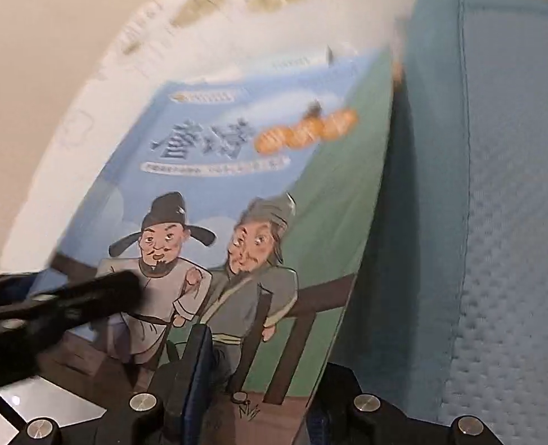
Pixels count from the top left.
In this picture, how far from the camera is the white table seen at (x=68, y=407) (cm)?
About 18.5 centimetres.

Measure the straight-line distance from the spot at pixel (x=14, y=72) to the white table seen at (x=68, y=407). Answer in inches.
About 45.7 inches.

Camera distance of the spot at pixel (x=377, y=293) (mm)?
About 136 millimetres.

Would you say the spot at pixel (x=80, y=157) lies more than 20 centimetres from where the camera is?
Yep.

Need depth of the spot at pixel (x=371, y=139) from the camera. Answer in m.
About 0.151 metres.

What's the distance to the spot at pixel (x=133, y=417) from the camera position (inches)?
About 2.7 inches.

